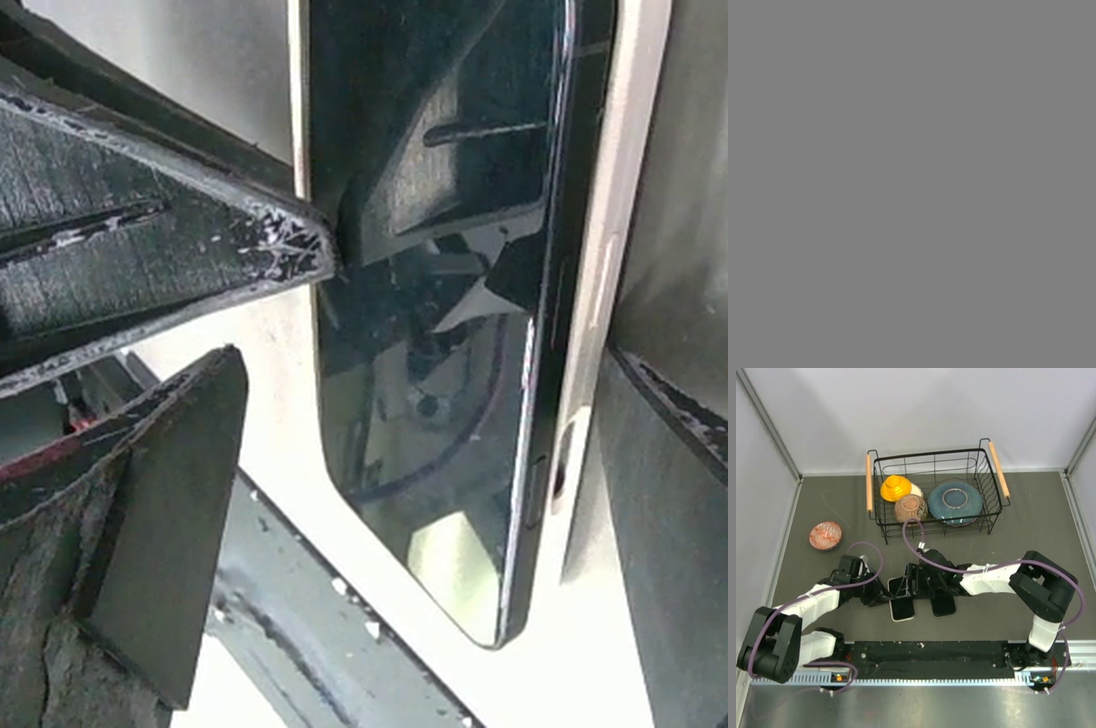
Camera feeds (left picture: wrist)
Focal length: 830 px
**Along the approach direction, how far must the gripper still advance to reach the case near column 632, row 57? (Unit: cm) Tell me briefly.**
1.4 cm.

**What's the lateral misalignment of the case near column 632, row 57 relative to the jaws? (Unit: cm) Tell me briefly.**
3.0 cm right, roughly.

